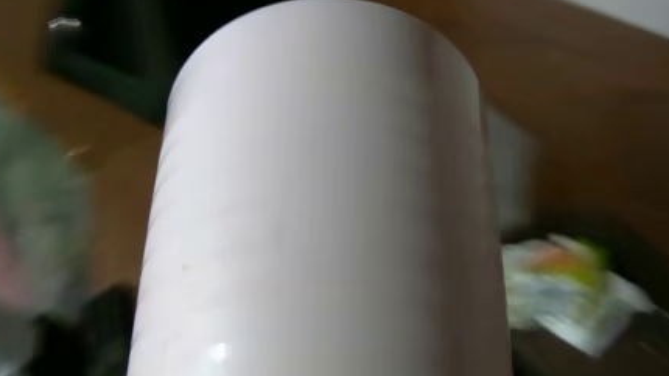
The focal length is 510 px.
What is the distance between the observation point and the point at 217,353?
0.066 meters

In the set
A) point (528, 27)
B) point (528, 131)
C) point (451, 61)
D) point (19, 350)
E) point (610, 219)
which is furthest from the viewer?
point (528, 27)

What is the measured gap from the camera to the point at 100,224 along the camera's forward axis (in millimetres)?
799

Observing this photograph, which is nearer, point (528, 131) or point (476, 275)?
point (476, 275)

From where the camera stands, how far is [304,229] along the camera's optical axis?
70 millimetres

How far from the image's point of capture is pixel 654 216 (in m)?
0.467

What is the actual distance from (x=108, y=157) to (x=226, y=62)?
0.942 meters

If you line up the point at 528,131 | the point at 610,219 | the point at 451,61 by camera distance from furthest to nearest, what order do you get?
the point at 528,131
the point at 610,219
the point at 451,61

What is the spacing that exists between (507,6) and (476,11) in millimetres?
48

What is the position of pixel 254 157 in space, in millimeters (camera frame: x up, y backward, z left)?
(5, -76, 12)

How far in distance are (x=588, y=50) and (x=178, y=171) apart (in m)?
0.696

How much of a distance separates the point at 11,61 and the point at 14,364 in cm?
57.7

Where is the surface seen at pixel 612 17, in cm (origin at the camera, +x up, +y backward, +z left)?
(22.7, -68.6, -37.1)

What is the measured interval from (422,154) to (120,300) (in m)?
0.635

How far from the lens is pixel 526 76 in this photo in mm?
667

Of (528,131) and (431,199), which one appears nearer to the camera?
(431,199)

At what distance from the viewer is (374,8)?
0.089m

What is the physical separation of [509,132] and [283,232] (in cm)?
45.0

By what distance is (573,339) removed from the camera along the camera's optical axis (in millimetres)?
412

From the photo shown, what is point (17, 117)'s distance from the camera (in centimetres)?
84.2

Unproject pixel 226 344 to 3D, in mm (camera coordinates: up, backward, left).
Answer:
(-21, -66, 14)

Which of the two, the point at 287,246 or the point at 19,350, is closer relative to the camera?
the point at 287,246

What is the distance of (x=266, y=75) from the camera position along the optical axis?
0.270 feet
